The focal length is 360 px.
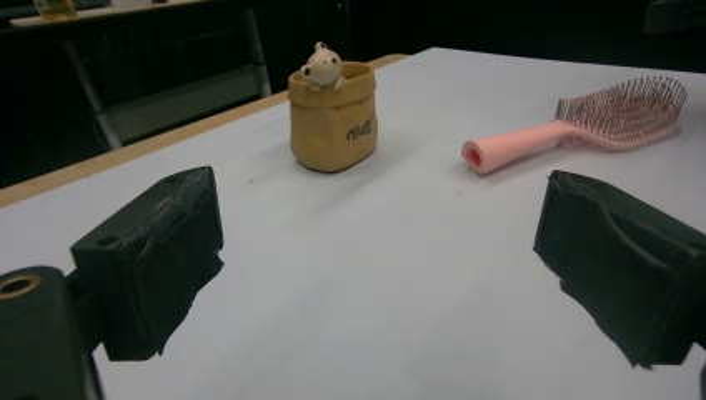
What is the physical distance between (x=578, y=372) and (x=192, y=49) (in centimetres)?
193.5

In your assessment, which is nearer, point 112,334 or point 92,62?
point 112,334

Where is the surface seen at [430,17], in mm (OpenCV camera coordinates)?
(274, -646, 1272)

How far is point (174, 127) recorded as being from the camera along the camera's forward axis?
180.9 cm

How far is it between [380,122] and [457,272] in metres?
0.240

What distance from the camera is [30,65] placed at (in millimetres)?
1234

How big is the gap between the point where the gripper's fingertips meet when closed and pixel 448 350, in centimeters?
10.3

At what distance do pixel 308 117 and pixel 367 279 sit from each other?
15.0 cm

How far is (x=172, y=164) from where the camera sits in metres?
0.368

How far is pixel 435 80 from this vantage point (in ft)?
1.730

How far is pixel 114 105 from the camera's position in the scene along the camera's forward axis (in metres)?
1.505

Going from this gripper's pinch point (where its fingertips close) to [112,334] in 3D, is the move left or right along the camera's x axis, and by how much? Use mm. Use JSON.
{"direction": "left", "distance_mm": 56}

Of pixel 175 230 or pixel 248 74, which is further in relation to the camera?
pixel 248 74

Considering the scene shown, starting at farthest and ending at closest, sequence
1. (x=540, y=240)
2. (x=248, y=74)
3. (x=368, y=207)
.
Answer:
(x=248, y=74) > (x=368, y=207) > (x=540, y=240)

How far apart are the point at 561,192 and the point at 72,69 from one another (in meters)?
1.693

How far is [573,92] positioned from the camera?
446 mm

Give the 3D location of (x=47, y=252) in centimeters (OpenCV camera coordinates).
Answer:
(-22.3, 3.8, 26.1)

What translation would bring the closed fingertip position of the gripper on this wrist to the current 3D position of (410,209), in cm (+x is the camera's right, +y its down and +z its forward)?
(3.4, 0.5, 16.3)

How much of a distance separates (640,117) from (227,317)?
1.283 feet

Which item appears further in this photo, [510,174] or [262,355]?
[510,174]

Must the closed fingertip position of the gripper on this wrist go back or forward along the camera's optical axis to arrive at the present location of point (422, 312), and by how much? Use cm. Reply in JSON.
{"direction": "forward", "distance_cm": 8.4}

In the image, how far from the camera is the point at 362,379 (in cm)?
16.8

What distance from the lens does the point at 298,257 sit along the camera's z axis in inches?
9.38

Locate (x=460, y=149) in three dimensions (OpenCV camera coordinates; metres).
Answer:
(0.103, -0.049, 0.347)

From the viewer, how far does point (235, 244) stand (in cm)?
25.5

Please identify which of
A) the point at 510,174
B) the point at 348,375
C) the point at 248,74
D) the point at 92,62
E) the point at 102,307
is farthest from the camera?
the point at 248,74

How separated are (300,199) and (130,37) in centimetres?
164.9
